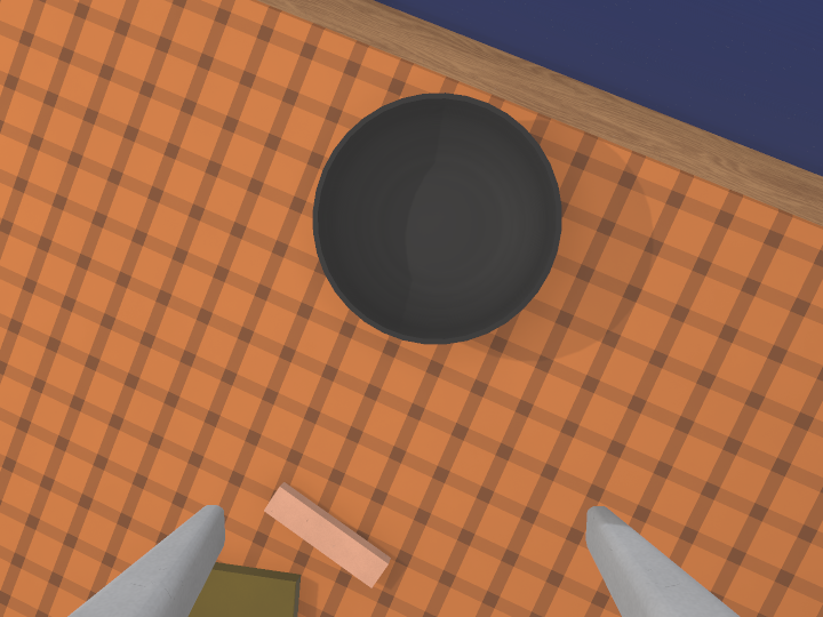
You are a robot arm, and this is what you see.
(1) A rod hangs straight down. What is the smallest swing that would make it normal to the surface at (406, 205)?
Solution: around 0 degrees
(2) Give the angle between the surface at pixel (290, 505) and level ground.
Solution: around 0 degrees
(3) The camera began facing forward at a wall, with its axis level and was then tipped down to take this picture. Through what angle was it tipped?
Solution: around 82 degrees
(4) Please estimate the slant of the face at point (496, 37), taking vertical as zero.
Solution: around 0 degrees
